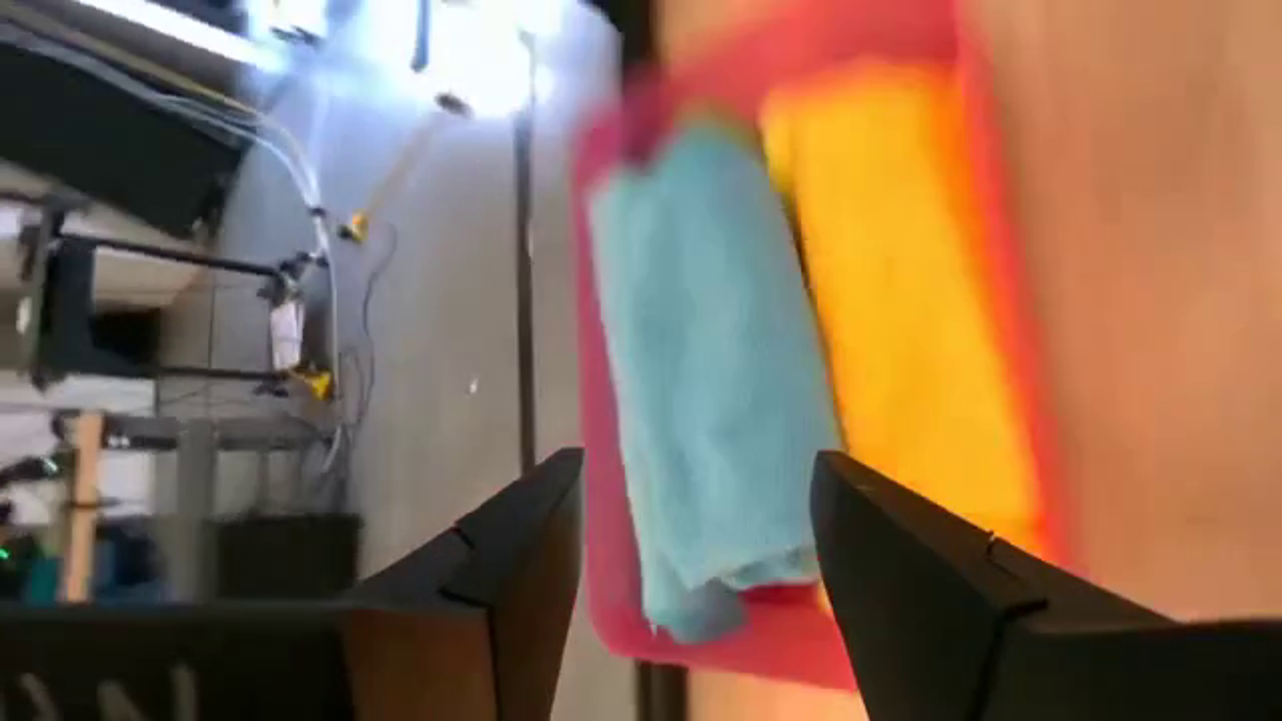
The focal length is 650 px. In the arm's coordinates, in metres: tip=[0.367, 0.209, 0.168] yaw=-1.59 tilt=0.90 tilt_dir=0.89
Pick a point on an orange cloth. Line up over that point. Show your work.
Orange cloth: pixel (862, 127)
Where the gripper would land: (953, 475)
Gap right in the image ≈ -0.021 m
Gap up in the image ≈ 0.117 m
Image right, in the arm's axes = (cos(yaw), sin(yaw)) = (cos(-1.59), sin(-1.59)) = (-0.019, -1.000)
Image up, in the arm's axes = (-sin(yaw), cos(yaw)) = (1.000, -0.019)
Move = gap right * image right + gap up * image up = -0.021 * (-0.019, -1.000) + 0.117 * (1.000, -0.019) = (0.117, 0.019) m
Goal = tip + move = (0.367, 0.209) + (0.117, 0.019) = (0.484, 0.228) m
Length of the move = sqrt(0.117^2 + 0.019^2) = 0.119 m
Lined up already (within 0.02 m)? 0.119 >= 0.02, so no
